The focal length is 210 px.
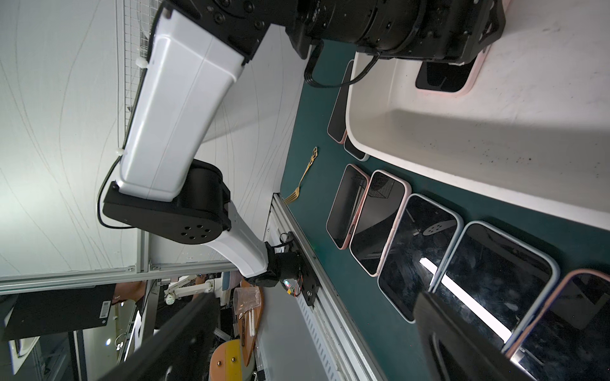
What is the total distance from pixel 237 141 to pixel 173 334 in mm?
664

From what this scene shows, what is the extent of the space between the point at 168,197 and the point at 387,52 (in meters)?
0.258

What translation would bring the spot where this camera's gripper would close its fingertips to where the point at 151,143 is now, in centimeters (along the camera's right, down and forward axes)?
(-13.9, -8.6, 9.1)

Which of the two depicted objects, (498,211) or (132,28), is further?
(132,28)

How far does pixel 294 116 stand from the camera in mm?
719

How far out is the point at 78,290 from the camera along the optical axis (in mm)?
753

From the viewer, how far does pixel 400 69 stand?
0.314 meters

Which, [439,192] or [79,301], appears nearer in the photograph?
[439,192]

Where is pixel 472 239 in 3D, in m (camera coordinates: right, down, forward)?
(0.173, 0.053, 0.228)

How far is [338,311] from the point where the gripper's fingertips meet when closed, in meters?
0.360

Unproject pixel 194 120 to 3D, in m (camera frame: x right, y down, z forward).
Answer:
(-0.099, -0.053, 0.182)

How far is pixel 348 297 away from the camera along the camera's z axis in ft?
1.294

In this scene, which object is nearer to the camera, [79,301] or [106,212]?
[106,212]

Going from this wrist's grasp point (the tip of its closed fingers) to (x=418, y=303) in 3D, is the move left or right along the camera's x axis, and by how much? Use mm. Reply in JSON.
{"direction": "right", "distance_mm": 45}

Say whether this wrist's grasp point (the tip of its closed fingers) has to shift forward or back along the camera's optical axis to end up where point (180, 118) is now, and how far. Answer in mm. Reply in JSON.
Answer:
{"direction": "forward", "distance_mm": 83}

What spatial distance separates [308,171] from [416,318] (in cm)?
49.1

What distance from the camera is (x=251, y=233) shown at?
399mm

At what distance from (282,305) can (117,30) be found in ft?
2.473

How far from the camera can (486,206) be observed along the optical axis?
8.83 inches

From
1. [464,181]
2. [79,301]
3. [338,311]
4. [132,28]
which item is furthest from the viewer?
[79,301]

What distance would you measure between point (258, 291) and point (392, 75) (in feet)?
2.528

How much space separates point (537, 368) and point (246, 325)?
3.210ft

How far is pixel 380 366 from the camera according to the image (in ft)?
1.040

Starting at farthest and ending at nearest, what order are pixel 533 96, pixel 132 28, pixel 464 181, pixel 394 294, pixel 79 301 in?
pixel 79 301 > pixel 132 28 > pixel 394 294 > pixel 533 96 > pixel 464 181

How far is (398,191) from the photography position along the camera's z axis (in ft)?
1.035

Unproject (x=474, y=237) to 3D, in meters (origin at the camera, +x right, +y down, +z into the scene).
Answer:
(0.173, 0.051, 0.226)

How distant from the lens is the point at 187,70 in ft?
0.513
